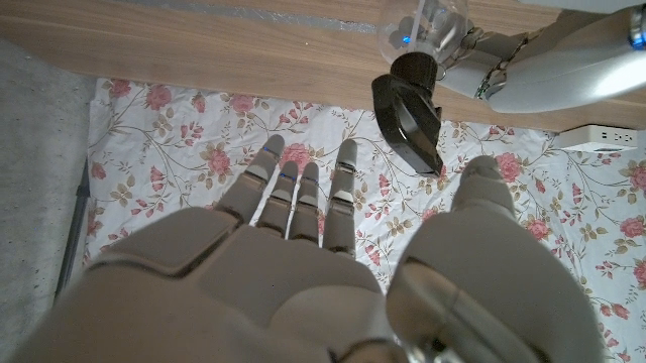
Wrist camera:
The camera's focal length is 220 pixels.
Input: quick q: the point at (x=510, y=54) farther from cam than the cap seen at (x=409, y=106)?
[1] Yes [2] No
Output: [1]
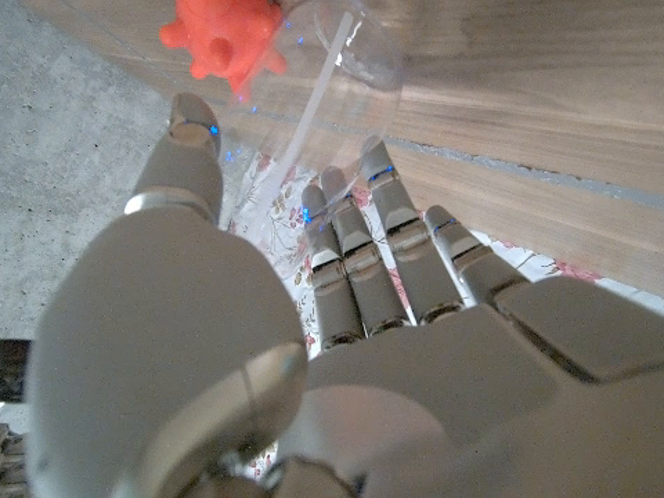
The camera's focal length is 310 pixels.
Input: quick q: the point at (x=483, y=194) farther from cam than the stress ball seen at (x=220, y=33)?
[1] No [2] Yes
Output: [2]
